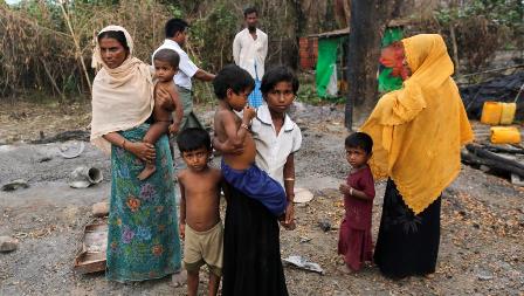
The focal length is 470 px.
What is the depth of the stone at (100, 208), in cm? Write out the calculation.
Edges: (91, 209), (109, 209)
Actual size ≈ 16.2 cm
Apparent size = 109 − 91 = 18 px
Distance = focal length × actual size / apparent size = 470 × 16.2 / 18 = 423.0 cm
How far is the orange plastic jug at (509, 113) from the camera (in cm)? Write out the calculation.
Edges: (508, 102), (508, 124)
Actual size ≈ 37.9 cm
Apparent size = 124 − 102 = 22 px
Distance = focal length × actual size / apparent size = 470 × 37.9 / 22 = 809.7 cm
